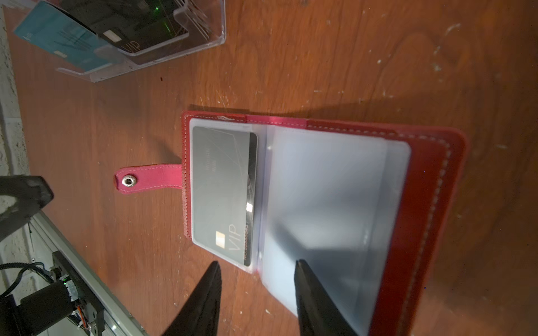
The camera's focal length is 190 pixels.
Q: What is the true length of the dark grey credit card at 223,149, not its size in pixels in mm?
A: 88
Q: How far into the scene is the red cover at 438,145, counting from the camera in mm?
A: 78
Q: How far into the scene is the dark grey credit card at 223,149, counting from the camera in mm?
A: 125
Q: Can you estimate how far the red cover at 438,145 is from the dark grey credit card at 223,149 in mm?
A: 108
